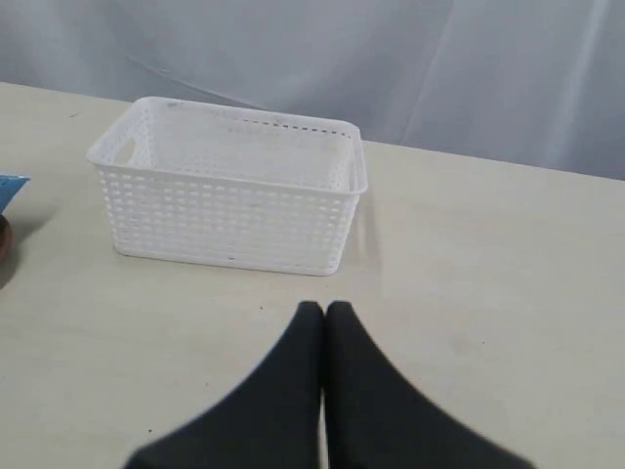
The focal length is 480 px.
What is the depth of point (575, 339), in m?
0.396
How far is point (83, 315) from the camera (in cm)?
35.2
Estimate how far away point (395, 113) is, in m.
1.002
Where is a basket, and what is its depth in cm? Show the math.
Pixel: (211, 185)
Edge pixels: (97, 170), (356, 203)
Size in the image = sqrt((356 - 97)**2 + (203 - 170)**2) = 261 px
Actual size ~ 19.4 cm
Distance from the camera = focal length * actual size / size in the image = 480 * 19.4 / 261 = 35.7 cm
